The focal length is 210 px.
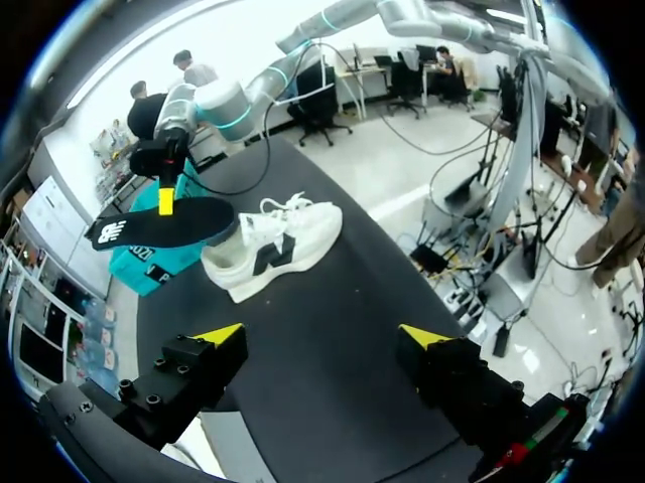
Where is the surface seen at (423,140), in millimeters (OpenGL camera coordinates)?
(1193, 1262, -2088)

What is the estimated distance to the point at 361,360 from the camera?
11.31 inches

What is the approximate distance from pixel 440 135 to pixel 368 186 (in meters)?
1.481

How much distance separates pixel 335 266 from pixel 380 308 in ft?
0.390

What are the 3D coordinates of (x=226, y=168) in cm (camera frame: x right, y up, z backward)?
(-41.9, 34.0, -81.1)

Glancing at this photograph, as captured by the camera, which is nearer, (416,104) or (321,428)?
(321,428)

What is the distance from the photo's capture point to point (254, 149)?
866mm

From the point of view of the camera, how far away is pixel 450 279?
94.4 centimetres

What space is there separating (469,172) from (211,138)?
3318 mm

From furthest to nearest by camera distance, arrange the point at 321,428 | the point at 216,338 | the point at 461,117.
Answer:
1. the point at 461,117
2. the point at 321,428
3. the point at 216,338

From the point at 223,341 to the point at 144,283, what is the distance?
0.588 metres

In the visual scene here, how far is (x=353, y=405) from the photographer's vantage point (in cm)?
24.7

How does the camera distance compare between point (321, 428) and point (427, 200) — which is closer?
point (321, 428)

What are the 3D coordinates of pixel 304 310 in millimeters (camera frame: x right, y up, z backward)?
(-31, -111, -359)

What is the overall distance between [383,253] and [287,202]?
0.682 ft

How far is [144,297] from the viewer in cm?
46.4

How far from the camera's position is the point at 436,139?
6.771 feet

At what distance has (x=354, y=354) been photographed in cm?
29.5

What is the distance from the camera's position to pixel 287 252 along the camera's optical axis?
0.379 metres

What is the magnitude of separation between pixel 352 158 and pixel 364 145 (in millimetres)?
318

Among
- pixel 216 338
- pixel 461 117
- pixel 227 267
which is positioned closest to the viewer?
pixel 216 338

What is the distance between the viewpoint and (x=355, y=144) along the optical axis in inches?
88.37

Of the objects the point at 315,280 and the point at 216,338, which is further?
the point at 315,280
